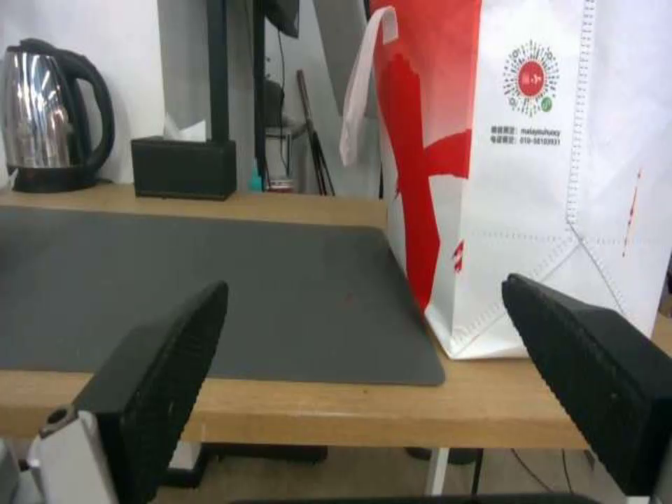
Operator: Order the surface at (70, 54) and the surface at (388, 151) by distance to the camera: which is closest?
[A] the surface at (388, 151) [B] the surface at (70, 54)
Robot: A
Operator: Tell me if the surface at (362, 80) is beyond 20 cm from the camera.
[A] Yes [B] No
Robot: A
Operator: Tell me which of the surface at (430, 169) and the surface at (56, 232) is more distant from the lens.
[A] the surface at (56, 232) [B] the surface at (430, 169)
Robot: A
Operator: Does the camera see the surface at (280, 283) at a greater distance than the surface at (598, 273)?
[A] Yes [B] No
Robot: A
